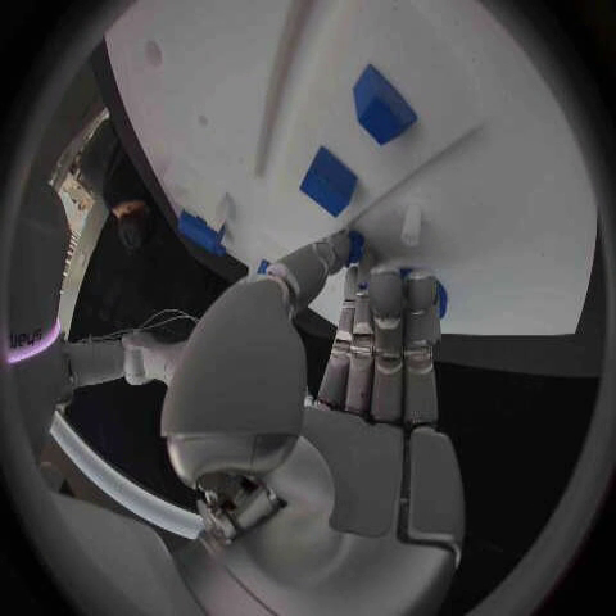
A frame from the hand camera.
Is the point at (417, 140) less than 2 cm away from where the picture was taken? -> no
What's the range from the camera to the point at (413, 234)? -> 7.3 cm
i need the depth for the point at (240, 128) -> 7.5 cm
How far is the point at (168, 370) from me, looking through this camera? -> 28.5 cm
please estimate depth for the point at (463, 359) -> 19.8 cm
